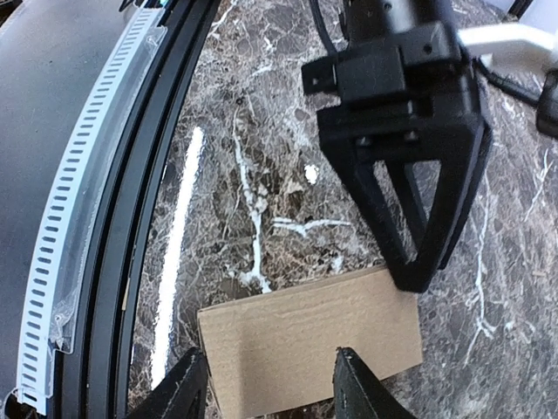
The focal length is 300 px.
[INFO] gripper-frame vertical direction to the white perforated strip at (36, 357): down
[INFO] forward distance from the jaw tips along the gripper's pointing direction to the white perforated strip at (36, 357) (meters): 0.057
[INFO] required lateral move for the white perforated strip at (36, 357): left
